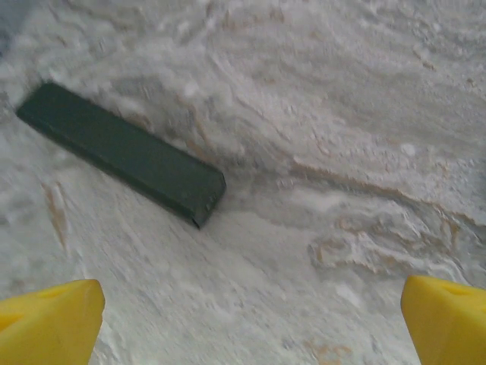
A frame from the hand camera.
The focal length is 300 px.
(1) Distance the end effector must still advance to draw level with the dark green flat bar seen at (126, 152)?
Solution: Around 11.1 cm
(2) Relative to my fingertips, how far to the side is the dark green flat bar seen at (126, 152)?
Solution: Left 8.0 cm
